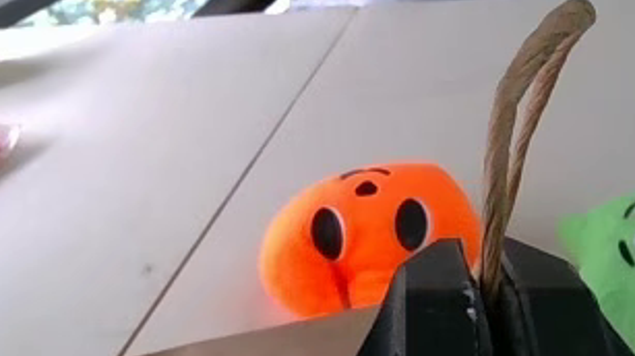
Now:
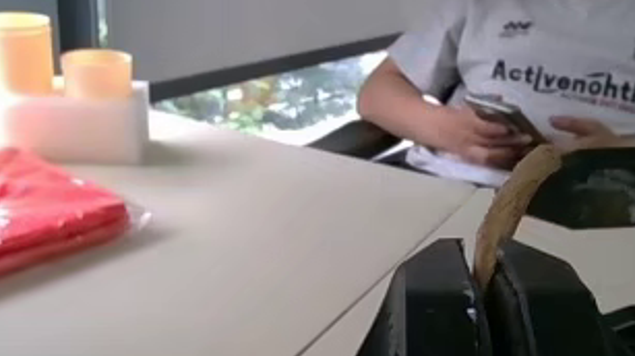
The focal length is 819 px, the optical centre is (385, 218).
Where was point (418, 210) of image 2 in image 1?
[297, 52]
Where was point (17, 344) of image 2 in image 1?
out of view
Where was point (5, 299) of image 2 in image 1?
out of view
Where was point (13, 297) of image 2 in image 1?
out of view
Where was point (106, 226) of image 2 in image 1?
out of view
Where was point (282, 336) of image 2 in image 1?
[190, 209]
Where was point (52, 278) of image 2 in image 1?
out of view
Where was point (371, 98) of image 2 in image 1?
out of view
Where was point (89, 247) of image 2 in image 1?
out of view
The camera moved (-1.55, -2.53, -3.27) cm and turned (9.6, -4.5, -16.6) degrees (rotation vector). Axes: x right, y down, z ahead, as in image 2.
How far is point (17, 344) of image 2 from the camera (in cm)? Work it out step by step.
In image 1: out of view, so can't triangulate
Depth by eye ≈ 45.0 cm
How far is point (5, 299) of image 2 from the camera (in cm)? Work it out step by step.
In image 1: out of view, so can't triangulate
Depth by eye ≈ 49.6 cm
